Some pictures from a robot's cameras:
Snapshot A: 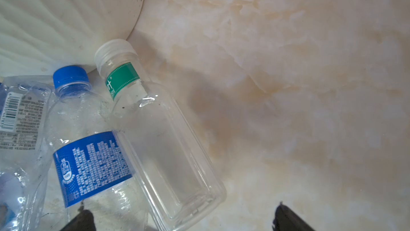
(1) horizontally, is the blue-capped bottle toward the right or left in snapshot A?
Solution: left
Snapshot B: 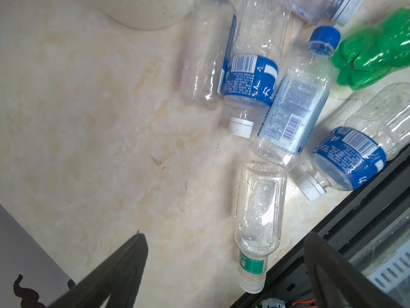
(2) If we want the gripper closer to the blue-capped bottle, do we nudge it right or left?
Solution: right
